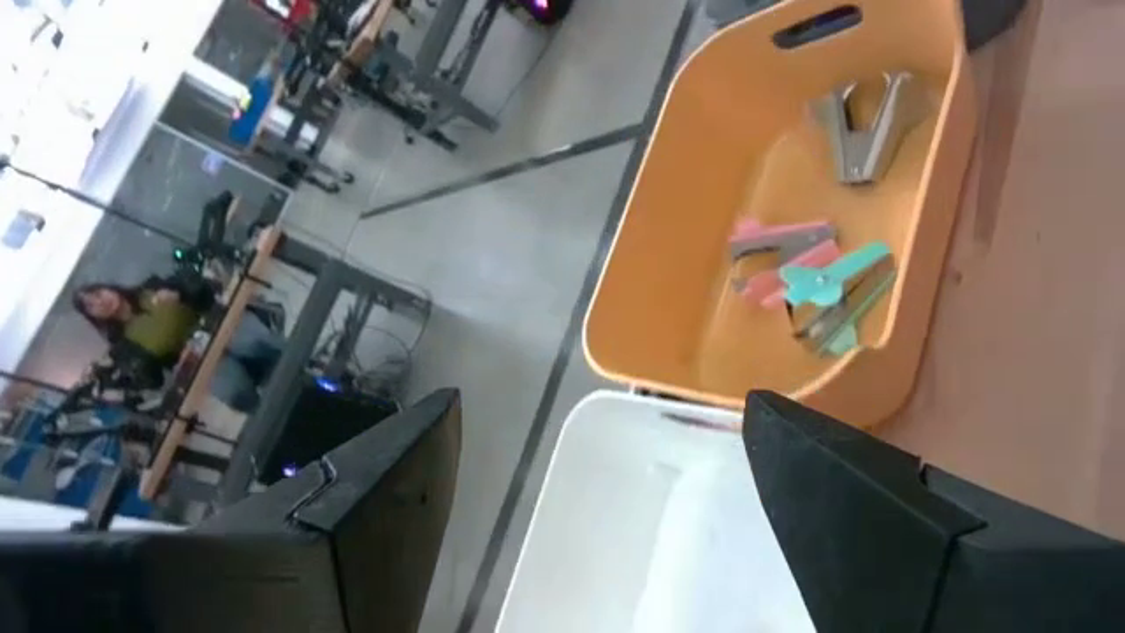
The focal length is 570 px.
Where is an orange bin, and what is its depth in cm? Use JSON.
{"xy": [705, 264], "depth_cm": 33.7}
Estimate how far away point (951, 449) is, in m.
0.219
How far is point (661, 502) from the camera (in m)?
0.303
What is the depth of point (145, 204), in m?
3.640
